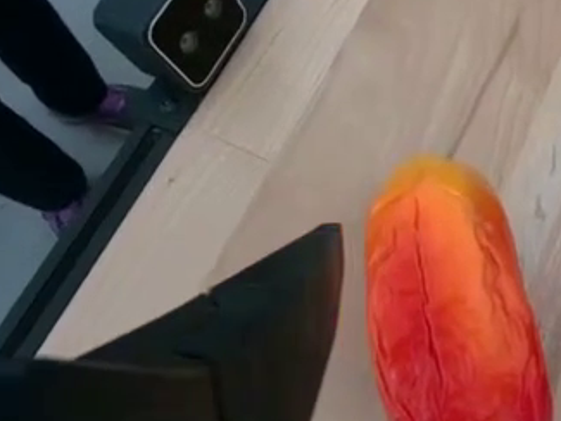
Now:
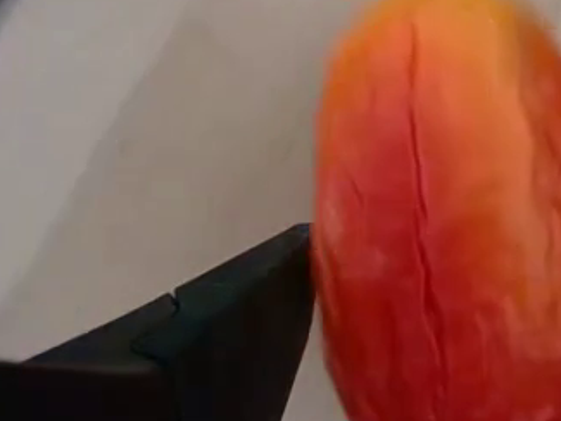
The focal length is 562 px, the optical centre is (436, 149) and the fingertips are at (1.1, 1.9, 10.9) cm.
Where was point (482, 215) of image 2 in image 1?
[457, 298]
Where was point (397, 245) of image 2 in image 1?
[413, 317]
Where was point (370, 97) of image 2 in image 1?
[394, 236]
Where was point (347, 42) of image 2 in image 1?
[379, 204]
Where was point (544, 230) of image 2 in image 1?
[490, 304]
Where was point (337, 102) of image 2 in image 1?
[376, 239]
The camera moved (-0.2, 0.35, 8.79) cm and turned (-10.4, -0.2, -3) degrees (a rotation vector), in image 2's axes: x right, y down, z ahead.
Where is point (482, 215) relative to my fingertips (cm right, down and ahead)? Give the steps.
In image 1: (457, 298)
Lens distortion: small
Corrected for the turn = (457, 298) rotated by (10.4, 0.2, 3) degrees = (453, 194)
Disparity in x = 453 − 482 = -29 px
Pixels from centre = 453 − 436 = 17 px
Depth = (focal length × move right − pixels from centre × move ahead) ÷ disparity = (562 × (-0.2) − 17 × 8.79) ÷ (-29) = (-112.4 − 149.43) ÷ (-29) = -261.83 ÷ (-29) = 9.0 cm
Right of the camera = (x − centre x) × depth ÷ focal length = (482 − 436) × 9.0 ÷ 562 = 0.7 cm
Down from the camera = (y − centre y) × depth ÷ focal length = (215 − 149) × 9.0 ÷ 562 = 1.1 cm
From the fingertips = (right, down, depth) − fingertips = (0.7, 1.1, 9.0) − (1.1, 1.9, 10.9) = (-0.4, -0.8, -1.9) cm
Would the fingertips close on that exact spot? maybe
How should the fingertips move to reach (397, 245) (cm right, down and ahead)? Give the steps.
In image 1: (413, 317)
Lens distortion: small
Corrected for the turn = (413, 317) rotated by (10.4, 0.2, 3) degrees = (410, 209)
Disparity in y = 209 − 245 = -36 px
Pixels from centre = 209 − 149 = 60 px
Depth = (focal length × move down − pixels from centre × move ahead) ÷ disparity = (562 × 0.35 − 60 × 8.79) ÷ (-36) = (196.7 − 527.4) ÷ (-36) = -330.7 ÷ (-36) = 9.2 cm
Right of the camera = (x − centre x) × depth ÷ focal length = (397 − 436) × 9.2 ÷ 562 = -0.6 cm
Down from the camera = (y − centre y) × depth ÷ focal length = (245 − 149) × 9.2 ÷ 562 = 1.6 cm
From the fingertips = (right, down, depth) − fingertips = (-0.6, 1.6, 9.2) − (1.1, 1.9, 10.9) = (-1.7, -0.3, -1.7) cm
Would the fingertips close on that exact spot? yes
